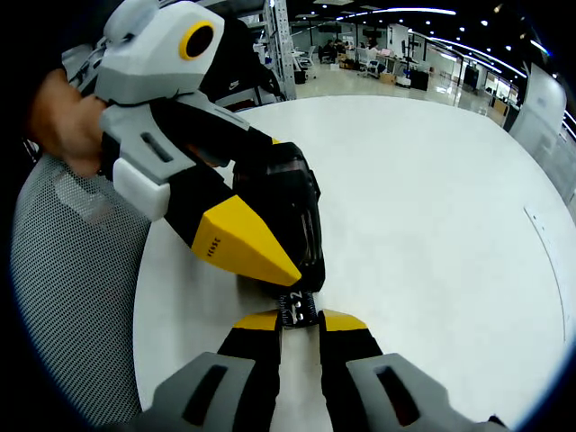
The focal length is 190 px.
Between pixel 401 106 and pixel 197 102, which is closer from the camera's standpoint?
pixel 197 102

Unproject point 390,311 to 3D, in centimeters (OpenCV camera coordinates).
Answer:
(7.0, 6.6, 11.8)

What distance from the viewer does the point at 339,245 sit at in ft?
0.515

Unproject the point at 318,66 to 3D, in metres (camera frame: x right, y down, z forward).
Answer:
(0.593, -4.147, 3.806)

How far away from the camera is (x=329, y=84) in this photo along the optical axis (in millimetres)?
2819

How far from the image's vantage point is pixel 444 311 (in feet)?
0.352

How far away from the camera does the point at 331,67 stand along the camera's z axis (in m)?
3.706

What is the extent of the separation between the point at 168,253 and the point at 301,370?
168 mm

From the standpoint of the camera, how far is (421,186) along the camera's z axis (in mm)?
190

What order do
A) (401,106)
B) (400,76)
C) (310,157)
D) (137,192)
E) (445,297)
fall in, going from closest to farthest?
(137,192) < (445,297) < (310,157) < (401,106) < (400,76)

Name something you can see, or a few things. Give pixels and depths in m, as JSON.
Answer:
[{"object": "blade", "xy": [297, 309], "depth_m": 0.115}, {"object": "tape measure", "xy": [290, 202], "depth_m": 0.090}]

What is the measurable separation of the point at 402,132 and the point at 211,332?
0.380 m

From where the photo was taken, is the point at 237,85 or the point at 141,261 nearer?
the point at 141,261

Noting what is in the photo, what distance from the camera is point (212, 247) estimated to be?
0.078 m

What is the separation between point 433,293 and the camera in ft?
0.389

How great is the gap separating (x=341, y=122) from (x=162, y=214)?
31.3 cm

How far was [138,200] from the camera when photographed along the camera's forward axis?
6.4cm

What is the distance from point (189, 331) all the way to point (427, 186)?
28.9 cm
